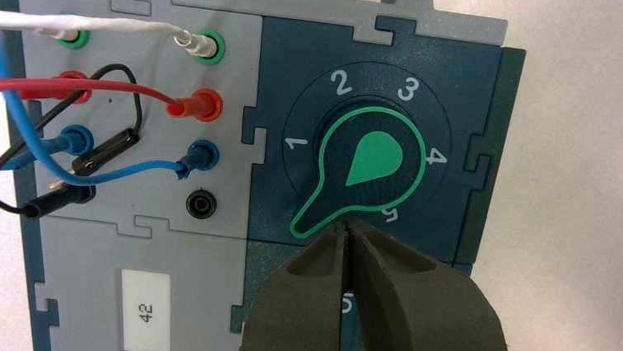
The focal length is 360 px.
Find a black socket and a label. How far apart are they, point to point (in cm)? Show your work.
Black socket: at (201, 202), depth ~ 16.4 cm
Label: at (145, 285), depth ~ 17.7 cm
Gap in the image plane ~ 5.4 cm
Depth gap = 17.7 - 16.4 = 1.3 cm
Straight-line distance = sqrt(gap in the image plane**2 + depth gap**2) = sqrt(5.4**2 + 1.3**2) = 5.6 cm
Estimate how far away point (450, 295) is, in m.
0.076
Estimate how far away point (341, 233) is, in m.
0.118
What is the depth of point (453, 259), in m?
0.172
